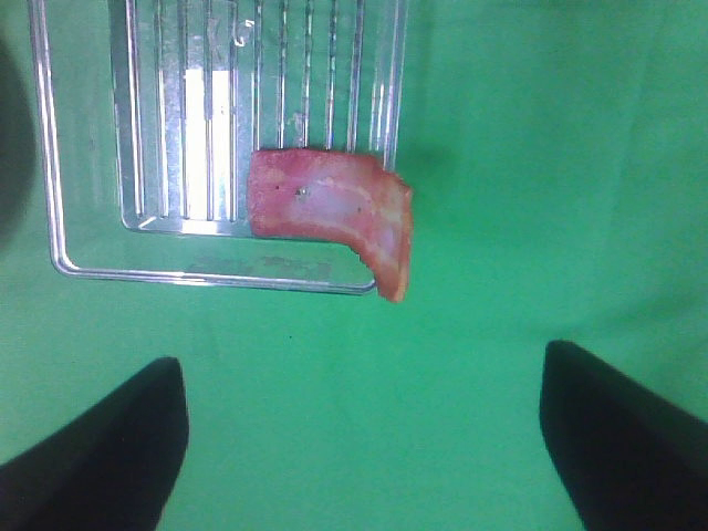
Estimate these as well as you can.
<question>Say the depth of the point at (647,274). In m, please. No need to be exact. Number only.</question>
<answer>0.27</answer>
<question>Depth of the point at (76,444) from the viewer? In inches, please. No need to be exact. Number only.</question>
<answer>3</answer>
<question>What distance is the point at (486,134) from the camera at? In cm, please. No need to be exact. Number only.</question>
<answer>26</answer>
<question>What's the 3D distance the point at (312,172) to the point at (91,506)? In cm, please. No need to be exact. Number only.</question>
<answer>19</answer>
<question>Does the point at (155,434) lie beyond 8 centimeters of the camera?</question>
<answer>Yes.</answer>
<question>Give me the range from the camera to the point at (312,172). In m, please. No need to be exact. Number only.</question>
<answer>0.25</answer>
